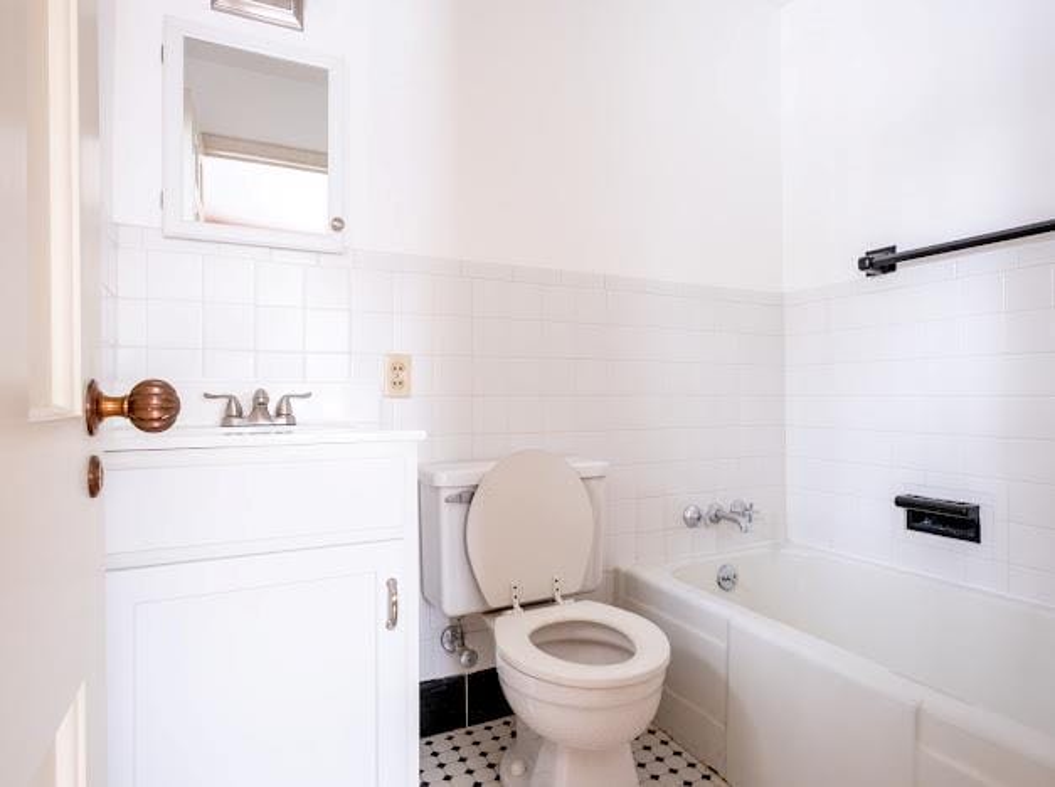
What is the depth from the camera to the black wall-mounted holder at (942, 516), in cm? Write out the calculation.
Edge pixels: (893, 502), (980, 515)
Physical size parallel to the image plane ≈ 25.9 cm
Size in pixels = √((980 − 893)² + (515 − 502)²) = 88 px
Focal length ≈ 580 px
Distance = focal length × physical size / size in pixels = 580 × 25.9 / 88 = 170.7 cm
